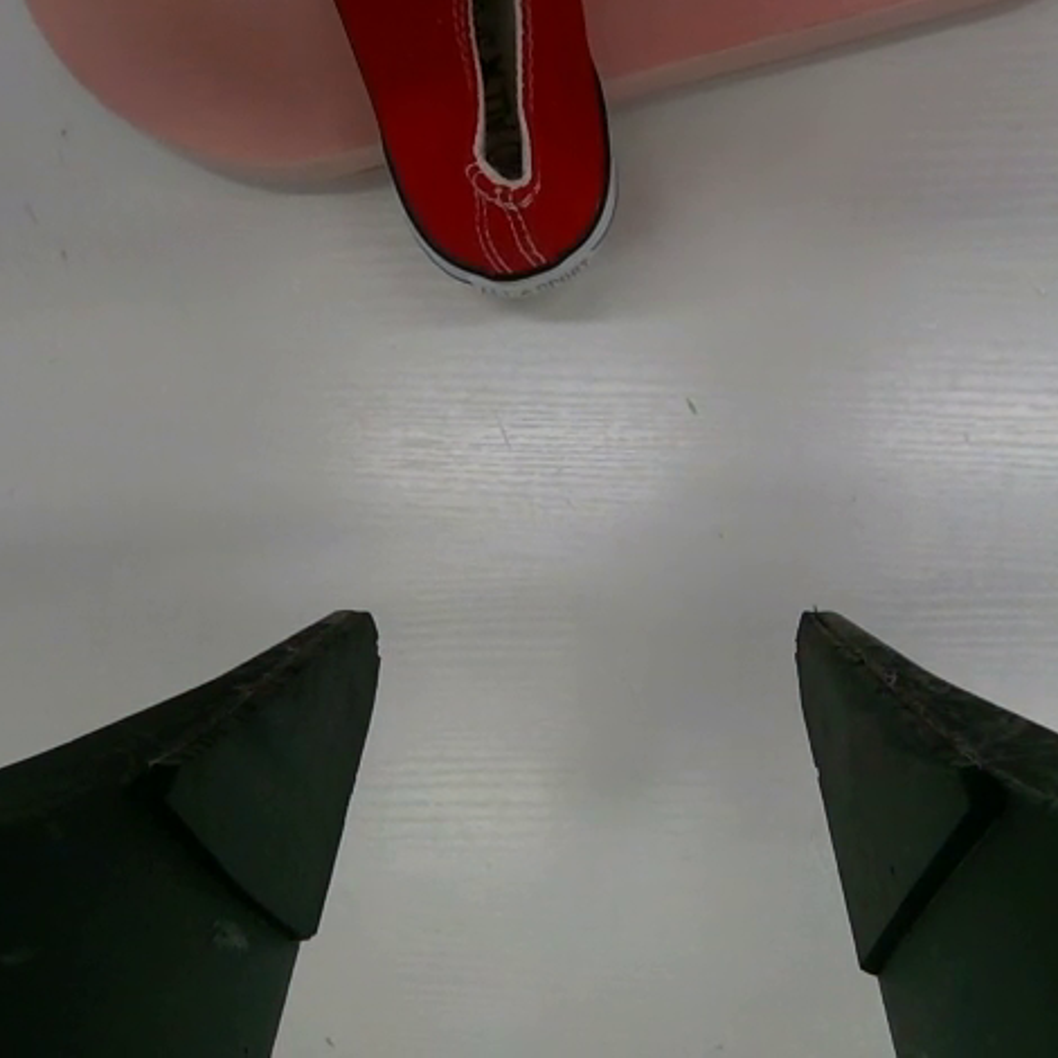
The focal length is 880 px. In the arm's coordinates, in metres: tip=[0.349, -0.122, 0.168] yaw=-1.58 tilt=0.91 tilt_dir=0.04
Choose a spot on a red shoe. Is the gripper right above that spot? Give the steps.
Red shoe: pixel (480, 77)
Going straight down, the gripper lands at: (630, 584)
Offset right in the picture ≈ -0.031 m
Offset up in the picture ≈ 0.128 m
Picture right, in the arm's axes = (cos(yaw), sin(yaw)) = (cos(-1.58), sin(-1.58)) = (-0.009, -1.000)
Picture up, in the arm's axes = (-sin(yaw), cos(yaw)) = (1.000, -0.009)
Move = offset right · picture right + offset up · picture up = -0.031 · (-0.009, -1.000) + 0.128 · (1.000, -0.009) = (0.128, 0.030) m
Goal = tip + move = (0.349, -0.122) + (0.128, 0.030) = (0.477, -0.092) m
Length of the move = √(0.128² + 0.030²) = 0.131 m
Lined up (within 0.02 m)? 0.131 ≥ 0.02, so no
